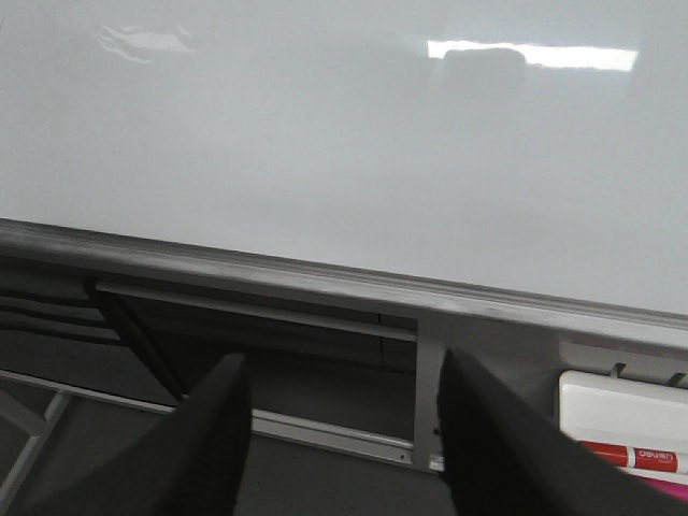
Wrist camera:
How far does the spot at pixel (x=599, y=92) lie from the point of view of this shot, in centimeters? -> Looks like 24.8 cm.
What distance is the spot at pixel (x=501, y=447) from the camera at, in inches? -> Close to 3.1 in.
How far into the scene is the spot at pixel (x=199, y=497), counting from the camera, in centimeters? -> The spot at pixel (x=199, y=497) sits about 7.9 cm away.
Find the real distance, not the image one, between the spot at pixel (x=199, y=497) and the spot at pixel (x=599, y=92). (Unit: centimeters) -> Somewhere around 24.5 cm.
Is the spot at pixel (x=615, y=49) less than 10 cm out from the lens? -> No
